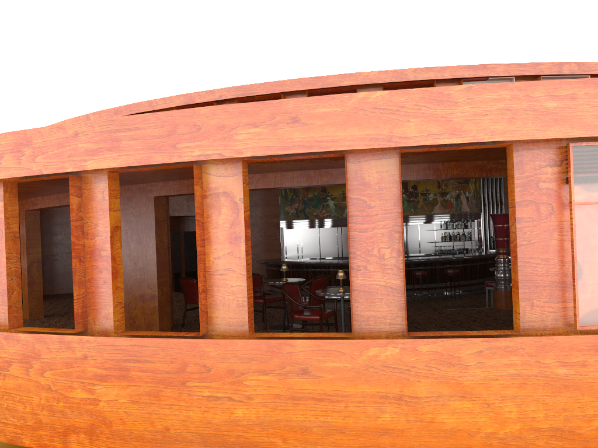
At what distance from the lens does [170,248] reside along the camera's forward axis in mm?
8358

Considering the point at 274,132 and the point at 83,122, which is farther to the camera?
the point at 83,122

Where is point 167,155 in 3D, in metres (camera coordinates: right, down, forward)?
(-1.10, -0.63, 4.31)

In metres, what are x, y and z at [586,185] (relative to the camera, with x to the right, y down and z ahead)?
(2.18, -0.35, 3.93)

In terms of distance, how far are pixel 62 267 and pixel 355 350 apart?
12.5 metres

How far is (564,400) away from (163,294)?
5527mm

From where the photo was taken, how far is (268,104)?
410 centimetres

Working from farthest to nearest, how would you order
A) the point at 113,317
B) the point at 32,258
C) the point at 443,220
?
the point at 443,220 > the point at 32,258 > the point at 113,317

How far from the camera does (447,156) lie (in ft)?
19.6

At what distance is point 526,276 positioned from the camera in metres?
4.05

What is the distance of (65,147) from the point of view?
463 cm

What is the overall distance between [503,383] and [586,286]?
0.97 metres

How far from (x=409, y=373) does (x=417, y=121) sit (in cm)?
191

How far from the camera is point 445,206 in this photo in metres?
16.1

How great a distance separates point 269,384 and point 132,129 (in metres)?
2.42

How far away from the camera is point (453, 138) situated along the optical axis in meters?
3.88

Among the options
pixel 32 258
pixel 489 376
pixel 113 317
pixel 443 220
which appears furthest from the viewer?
pixel 443 220

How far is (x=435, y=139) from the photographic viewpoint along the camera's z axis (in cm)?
390

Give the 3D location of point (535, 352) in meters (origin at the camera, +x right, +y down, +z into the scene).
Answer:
(1.75, 0.90, 3.84)

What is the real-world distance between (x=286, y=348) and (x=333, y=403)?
1.83 ft

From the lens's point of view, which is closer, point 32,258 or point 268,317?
point 268,317

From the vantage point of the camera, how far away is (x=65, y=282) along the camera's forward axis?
14.3 m
